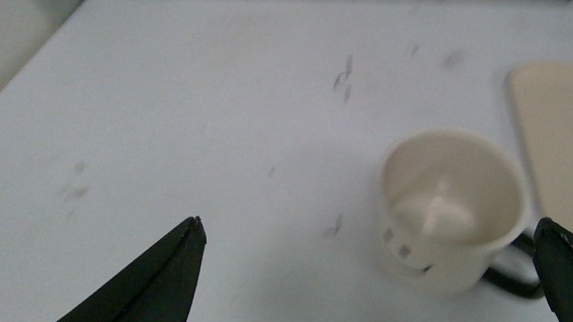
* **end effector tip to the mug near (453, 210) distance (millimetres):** 259
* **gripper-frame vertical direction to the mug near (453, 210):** down
